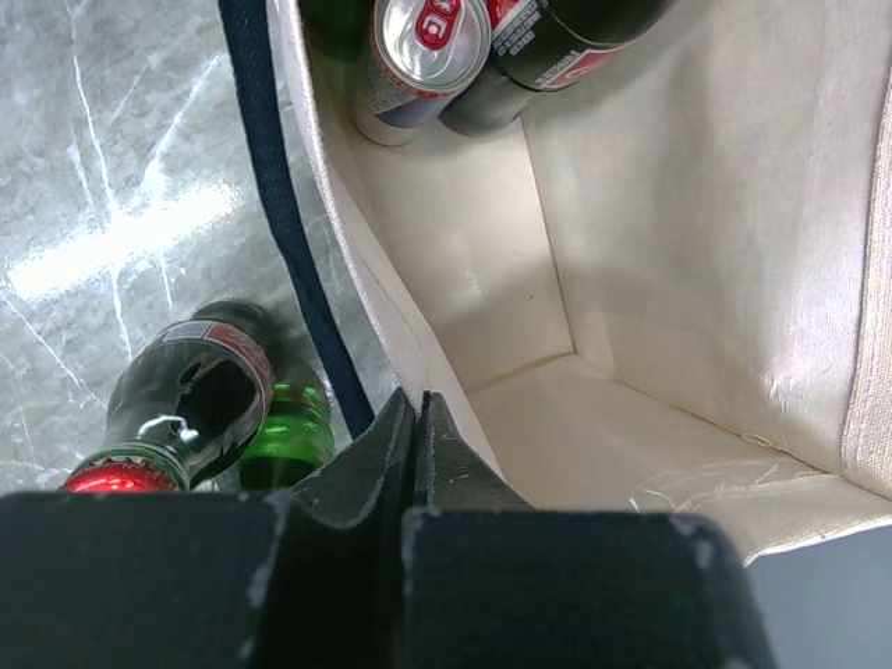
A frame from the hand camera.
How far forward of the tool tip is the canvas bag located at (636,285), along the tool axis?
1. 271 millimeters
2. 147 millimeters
2.
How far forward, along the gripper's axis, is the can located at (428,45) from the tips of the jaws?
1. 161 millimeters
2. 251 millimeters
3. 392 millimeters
1.
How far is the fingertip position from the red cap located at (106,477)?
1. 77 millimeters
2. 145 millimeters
1.
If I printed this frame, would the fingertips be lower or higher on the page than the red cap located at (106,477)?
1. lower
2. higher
2.
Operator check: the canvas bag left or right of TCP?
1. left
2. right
2.
